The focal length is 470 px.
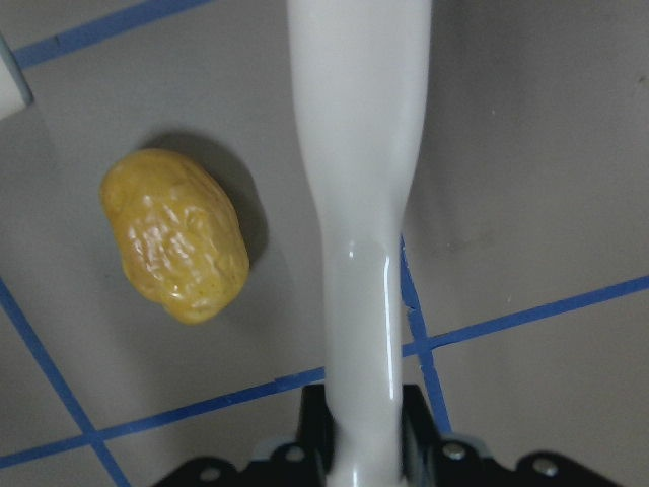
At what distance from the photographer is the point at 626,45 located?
0.806 ft

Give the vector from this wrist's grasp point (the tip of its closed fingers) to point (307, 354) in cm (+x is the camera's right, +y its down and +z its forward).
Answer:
(-2.6, 1.5, 14.9)

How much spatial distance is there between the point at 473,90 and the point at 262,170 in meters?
0.122

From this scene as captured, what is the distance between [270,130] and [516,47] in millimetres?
136

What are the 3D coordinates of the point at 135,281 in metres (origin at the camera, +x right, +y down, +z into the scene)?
(-0.097, 0.020, 0.233)

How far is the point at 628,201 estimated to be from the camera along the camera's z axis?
27.9cm

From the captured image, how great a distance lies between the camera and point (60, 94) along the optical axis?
24.1cm

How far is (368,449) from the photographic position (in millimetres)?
136

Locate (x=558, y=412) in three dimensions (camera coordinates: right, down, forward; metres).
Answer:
(0.164, 0.124, 0.336)

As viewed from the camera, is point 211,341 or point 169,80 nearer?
point 169,80

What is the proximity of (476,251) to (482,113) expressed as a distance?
0.082 m

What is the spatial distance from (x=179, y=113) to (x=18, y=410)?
0.767 ft

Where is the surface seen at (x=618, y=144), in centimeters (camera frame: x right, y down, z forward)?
(16.3, -5.4, 26.5)

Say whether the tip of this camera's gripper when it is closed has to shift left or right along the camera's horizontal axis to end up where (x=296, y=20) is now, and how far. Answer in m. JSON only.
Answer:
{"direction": "left", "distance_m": 0.020}

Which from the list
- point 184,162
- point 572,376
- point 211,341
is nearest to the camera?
point 184,162

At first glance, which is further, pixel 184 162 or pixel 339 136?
pixel 184 162

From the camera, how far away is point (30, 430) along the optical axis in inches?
12.62

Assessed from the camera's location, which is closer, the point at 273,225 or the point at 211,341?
the point at 273,225

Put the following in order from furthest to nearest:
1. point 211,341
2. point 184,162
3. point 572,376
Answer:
point 572,376
point 211,341
point 184,162

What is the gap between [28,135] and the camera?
0.248 m

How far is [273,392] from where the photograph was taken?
0.318 m

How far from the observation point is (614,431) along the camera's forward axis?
0.345 m

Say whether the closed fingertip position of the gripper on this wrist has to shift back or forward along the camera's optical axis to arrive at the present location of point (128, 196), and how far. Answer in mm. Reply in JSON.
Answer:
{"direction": "forward", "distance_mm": 62}

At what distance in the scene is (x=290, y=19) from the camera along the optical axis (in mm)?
126

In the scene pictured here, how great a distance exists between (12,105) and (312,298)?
0.194 metres

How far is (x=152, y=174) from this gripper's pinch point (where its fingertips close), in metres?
0.146

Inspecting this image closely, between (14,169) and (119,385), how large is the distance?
5.87 inches
